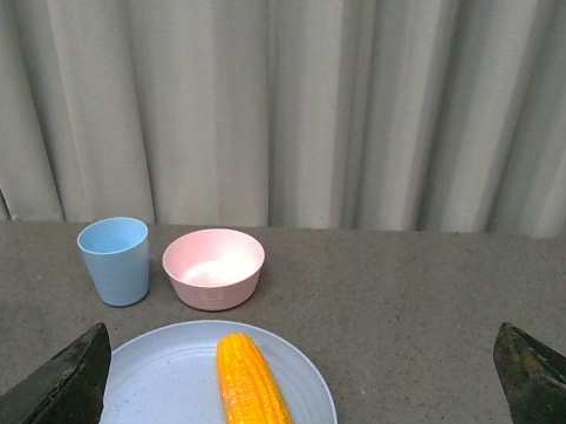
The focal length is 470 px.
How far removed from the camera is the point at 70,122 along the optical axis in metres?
0.60

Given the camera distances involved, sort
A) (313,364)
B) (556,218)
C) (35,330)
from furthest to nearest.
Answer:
(556,218)
(35,330)
(313,364)

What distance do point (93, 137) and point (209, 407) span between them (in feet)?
1.29

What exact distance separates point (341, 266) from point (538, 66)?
1.175ft

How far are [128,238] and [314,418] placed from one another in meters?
0.30

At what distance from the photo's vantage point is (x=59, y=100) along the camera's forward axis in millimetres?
614

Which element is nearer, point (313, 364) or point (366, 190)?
point (313, 364)

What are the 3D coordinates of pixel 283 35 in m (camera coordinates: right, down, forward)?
(-0.001, -0.222, 0.596)

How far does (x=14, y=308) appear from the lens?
52.0cm

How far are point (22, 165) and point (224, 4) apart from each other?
0.36 metres

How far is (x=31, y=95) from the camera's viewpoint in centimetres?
61.4

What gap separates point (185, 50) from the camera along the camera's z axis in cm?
57.5

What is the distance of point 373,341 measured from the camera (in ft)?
1.60

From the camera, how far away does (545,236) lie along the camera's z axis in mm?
694

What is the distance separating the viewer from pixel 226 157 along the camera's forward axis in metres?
0.64

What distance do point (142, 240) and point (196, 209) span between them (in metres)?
0.20

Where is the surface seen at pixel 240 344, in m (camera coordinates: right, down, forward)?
(-0.039, 0.122, 0.421)

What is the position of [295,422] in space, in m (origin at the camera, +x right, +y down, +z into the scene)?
(0.011, 0.179, 0.391)

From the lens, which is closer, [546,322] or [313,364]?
[313,364]

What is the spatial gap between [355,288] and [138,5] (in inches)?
17.10

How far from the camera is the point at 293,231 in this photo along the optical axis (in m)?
0.69

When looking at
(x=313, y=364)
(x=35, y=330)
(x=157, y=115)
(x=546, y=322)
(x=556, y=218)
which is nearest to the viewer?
(x=313, y=364)

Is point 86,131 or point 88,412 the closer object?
point 88,412
